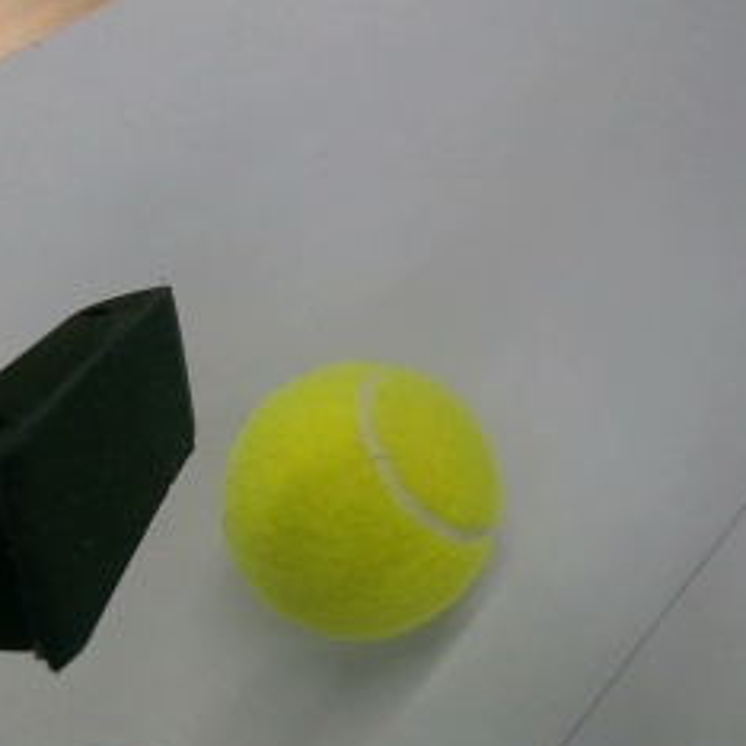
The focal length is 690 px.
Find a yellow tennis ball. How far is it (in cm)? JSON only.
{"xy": [361, 502], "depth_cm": 14.2}
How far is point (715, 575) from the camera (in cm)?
20.8
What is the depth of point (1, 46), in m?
0.287
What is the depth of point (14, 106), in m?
0.248
